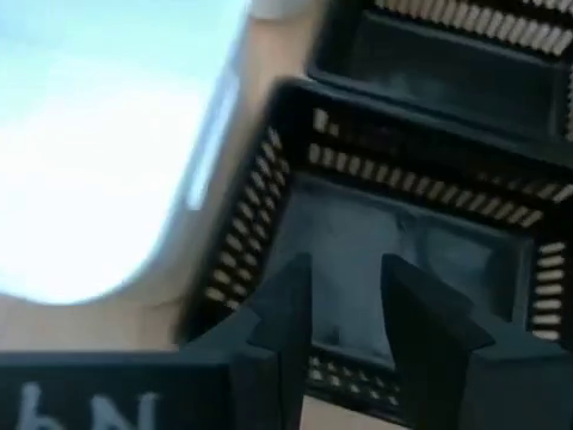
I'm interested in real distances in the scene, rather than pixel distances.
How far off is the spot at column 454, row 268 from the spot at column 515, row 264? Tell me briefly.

The distance is about 3.2 cm.

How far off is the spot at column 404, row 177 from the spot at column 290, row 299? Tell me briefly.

The distance is about 13.3 cm.

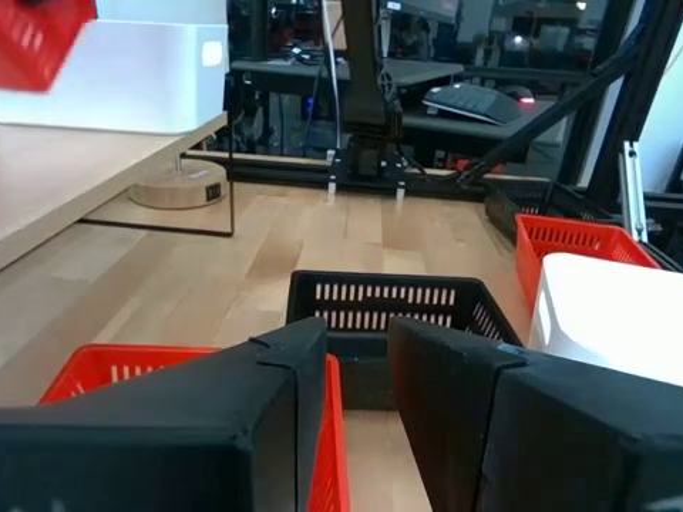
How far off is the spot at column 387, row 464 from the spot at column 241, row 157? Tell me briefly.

The distance is about 69.8 cm.

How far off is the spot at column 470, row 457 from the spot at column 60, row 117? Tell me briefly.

The distance is about 44.6 cm.

